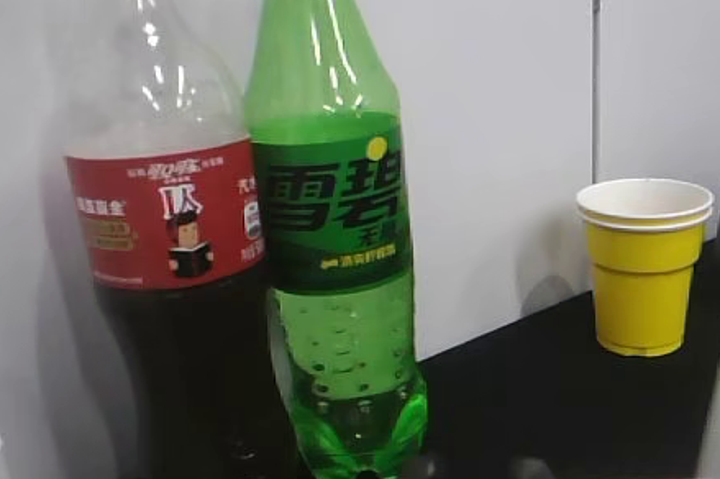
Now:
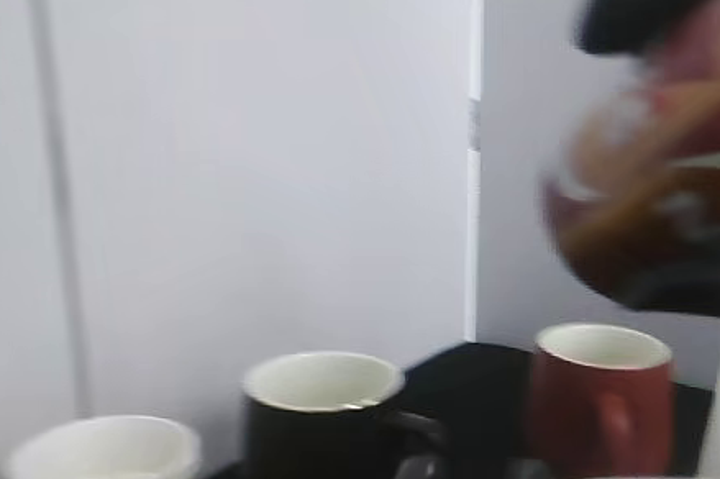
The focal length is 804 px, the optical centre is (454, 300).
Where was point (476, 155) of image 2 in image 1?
out of view
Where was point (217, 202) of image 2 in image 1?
[690, 13]
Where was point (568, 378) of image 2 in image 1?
out of view
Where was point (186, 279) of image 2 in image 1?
[663, 82]
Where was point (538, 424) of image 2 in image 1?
out of view
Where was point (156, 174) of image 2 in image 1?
out of view
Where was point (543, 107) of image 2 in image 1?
out of view
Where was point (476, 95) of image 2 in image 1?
out of view
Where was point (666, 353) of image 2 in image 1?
out of view
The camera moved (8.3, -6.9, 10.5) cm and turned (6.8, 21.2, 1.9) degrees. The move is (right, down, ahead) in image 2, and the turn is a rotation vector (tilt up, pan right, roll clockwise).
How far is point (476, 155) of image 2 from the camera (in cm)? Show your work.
In image 1: out of view, so can't triangulate
Estimated depth ≈ 76.4 cm
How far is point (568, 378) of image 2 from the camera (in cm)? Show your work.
In image 1: out of view, so can't triangulate
Estimated depth ≈ 50.0 cm
